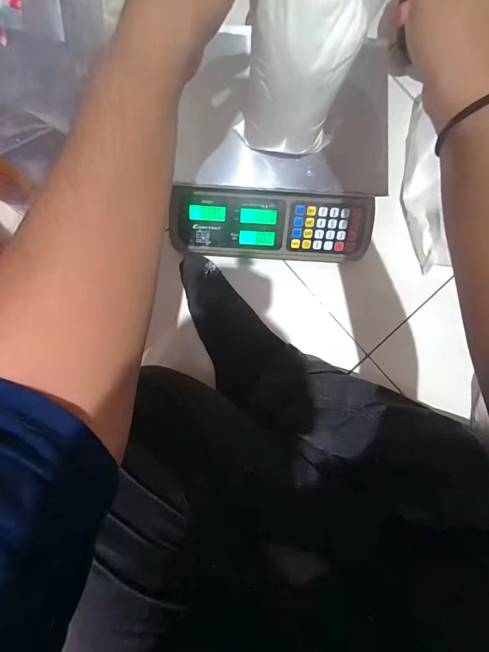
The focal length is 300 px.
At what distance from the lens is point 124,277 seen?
216mm

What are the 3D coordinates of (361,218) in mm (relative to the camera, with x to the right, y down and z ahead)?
(183, -168, 475)

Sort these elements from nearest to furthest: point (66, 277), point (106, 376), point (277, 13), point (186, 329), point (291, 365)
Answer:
point (66, 277) → point (106, 376) → point (277, 13) → point (291, 365) → point (186, 329)

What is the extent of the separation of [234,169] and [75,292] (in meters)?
0.34

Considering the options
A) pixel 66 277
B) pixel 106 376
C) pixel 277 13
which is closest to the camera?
pixel 66 277

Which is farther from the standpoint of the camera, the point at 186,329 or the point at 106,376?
the point at 186,329

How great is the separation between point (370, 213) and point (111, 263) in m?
0.41

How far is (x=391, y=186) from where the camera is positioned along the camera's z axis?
1.839 feet

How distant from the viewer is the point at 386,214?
0.57 metres

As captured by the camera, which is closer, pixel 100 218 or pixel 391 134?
pixel 100 218

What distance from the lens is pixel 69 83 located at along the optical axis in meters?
0.22

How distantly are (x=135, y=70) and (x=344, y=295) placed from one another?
17.44 inches

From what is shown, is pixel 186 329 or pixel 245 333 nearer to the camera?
pixel 245 333

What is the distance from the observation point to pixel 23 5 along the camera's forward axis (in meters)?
0.19

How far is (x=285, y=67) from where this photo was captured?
305mm

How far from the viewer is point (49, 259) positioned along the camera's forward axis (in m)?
0.18

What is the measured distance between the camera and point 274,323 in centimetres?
53.1

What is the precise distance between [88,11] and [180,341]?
39.7cm

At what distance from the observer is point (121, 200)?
20.4 cm

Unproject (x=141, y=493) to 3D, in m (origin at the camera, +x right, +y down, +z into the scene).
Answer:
(-0.110, 0.177, 0.320)

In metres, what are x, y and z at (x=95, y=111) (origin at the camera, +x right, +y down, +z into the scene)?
(-0.095, -0.137, 0.193)

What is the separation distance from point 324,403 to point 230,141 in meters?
0.40

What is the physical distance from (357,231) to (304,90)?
0.22 m
